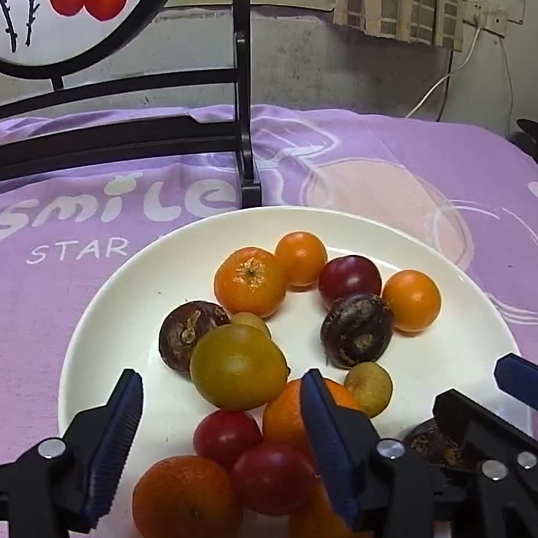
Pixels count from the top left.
- With the gripper opened to 2 centimetres, will the round yellow-green fruit at <238, 367> fit between the fingers? Reply YES or NO.
- NO.
- The round yellow-green fruit at <238, 367> and the small orange mandarin at <187, 507>: which of them is farther from the lens?
- The round yellow-green fruit.
- What's the camera depth reading for the round white plate at <106, 349>? A rough figure will do. Write numbers in words.
- Nineteen centimetres.
